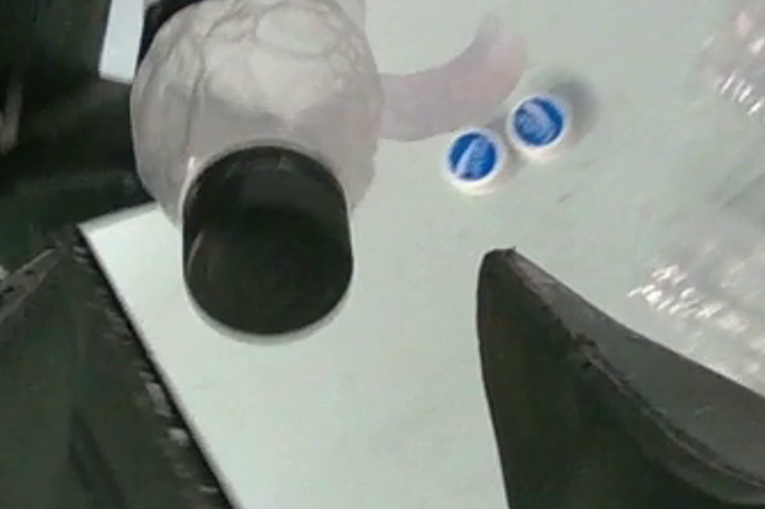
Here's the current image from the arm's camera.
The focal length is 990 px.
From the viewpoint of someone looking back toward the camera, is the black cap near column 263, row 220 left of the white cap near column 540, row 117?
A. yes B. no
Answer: B
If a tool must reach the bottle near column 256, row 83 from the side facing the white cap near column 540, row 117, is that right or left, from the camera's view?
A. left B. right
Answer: B
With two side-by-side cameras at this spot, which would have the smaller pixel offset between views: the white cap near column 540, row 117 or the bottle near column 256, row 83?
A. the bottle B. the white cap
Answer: B
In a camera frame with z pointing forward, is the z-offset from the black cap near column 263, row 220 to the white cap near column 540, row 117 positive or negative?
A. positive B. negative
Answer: A
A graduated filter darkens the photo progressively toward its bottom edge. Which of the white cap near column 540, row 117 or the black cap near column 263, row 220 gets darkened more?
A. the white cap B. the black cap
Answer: B
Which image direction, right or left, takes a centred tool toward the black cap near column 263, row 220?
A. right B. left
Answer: B
